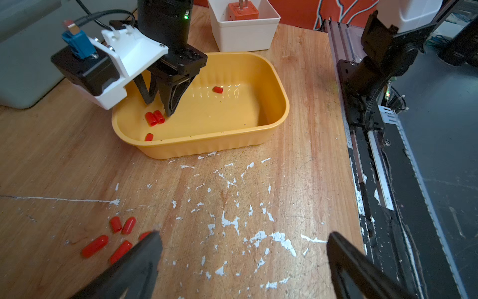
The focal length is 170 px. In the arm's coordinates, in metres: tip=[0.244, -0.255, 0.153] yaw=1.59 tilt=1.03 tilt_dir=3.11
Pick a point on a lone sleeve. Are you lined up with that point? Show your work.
Lone sleeve: at (217, 90)
Where the gripper would land, going straight down: (232, 249)
Gap right in the image ≈ -0.037 m
Gap up in the image ≈ 0.258 m
Image right, in the arm's axes = (cos(yaw), sin(yaw)) = (cos(1.59), sin(1.59)) = (-0.019, 1.000)
Image up, in the arm's axes = (-sin(yaw), cos(yaw)) = (-1.000, -0.019)
Move = gap right × image right + gap up × image up = -0.037 × (-0.019, 1.000) + 0.258 × (-1.000, -0.019) = (-0.257, -0.042) m
New position = tip + move = (0.244, -0.255) + (-0.257, -0.042) = (-0.013, -0.297) m
Length of the move = √((-0.257)² + (-0.042)²) = 0.260 m
Lined up (within 0.02 m)? 0.260 ≥ 0.02, so no
